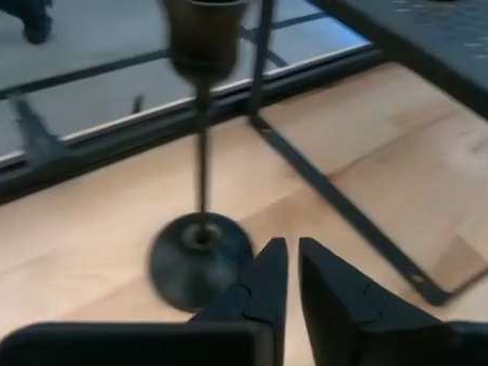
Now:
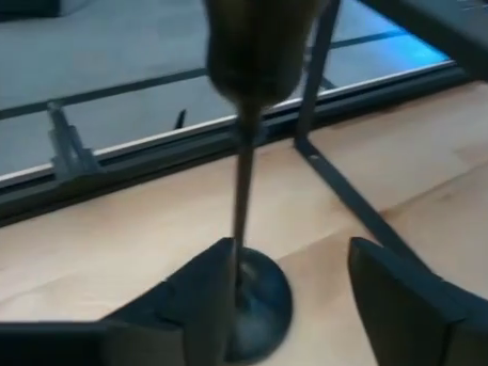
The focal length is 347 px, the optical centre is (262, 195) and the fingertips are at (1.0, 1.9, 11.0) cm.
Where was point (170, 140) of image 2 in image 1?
[131, 123]
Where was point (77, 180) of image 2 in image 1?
[49, 165]
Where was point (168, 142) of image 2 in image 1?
[129, 125]
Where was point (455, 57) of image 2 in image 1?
[372, 39]
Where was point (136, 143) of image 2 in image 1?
[100, 127]
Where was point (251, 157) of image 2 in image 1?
[207, 134]
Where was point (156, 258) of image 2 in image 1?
[129, 229]
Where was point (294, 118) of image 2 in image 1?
[245, 97]
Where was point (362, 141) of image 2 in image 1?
[308, 114]
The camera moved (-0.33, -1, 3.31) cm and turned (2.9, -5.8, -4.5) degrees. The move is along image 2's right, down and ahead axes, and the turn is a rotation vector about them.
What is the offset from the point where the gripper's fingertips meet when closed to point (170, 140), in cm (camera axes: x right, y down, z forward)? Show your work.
Same point in image 1: (131, 123)
Lens distortion: small
With the camera's turn undone = (131, 123) rotated by (-2.9, 5.8, 4.5) degrees = (176, 135)
Disparity in x = 176 - 170 = 6 px, too small to triangulate
Depth ≈ 27.0 cm
Right of the camera = (x - centre x) · depth / focal length = (170 - 262) · 27.0 / 347 = -7.2 cm
Down from the camera = (y - centre y) · depth / focal length = (140 - 195) · 27.0 / 347 = -4.3 cm
From the fingertips = (right, down, depth) - fingertips = (-7.2, -4.3, 27.0) - (1.0, 1.9, 11.0) = (-8.2, -6.2, 16.0) cm
Between the fingers? no
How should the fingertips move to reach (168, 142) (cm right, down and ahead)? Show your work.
Same point in image 1: (129, 125)
Lens distortion: small
With the camera's turn undone = (129, 125) rotated by (-2.9, 5.8, 4.5) degrees = (174, 137)
Disparity in x = 174 - 168 = 6 px, too small to triangulate
Depth ≈ 27.0 cm
Right of the camera = (x - centre x) · depth / focal length = (168 - 262) · 27.0 / 347 = -7.3 cm
Down from the camera = (y - centre y) · depth / focal length = (142 - 195) · 27.0 / 347 = -4.1 cm
From the fingertips = (right, down, depth) - fingertips = (-7.3, -4.1, 27.0) - (1.0, 1.9, 11.0) = (-8.3, -6.0, 16.0) cm
Between the fingers? no
